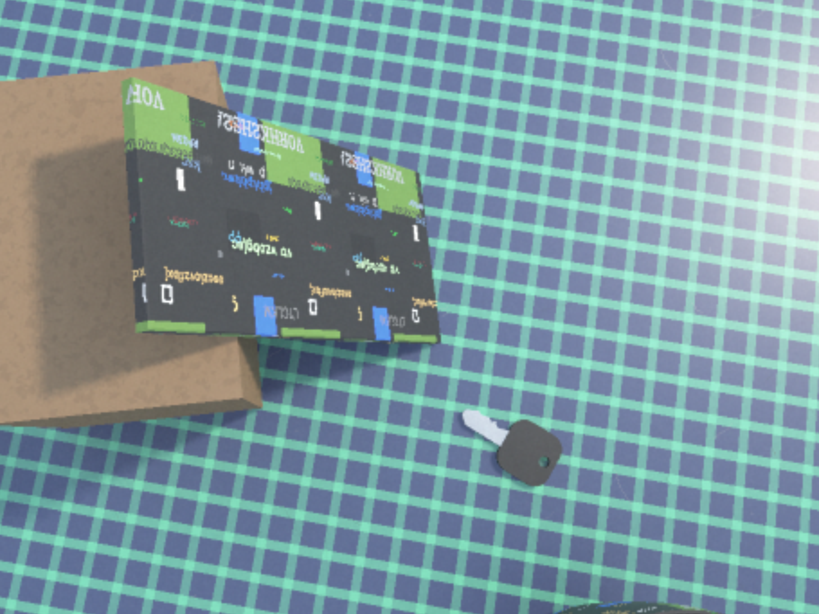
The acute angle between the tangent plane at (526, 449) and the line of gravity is 90°.
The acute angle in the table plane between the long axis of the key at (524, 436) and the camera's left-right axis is 31°.
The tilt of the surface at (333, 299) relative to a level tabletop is 56°.
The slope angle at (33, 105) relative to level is 0°.
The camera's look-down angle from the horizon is 81°.
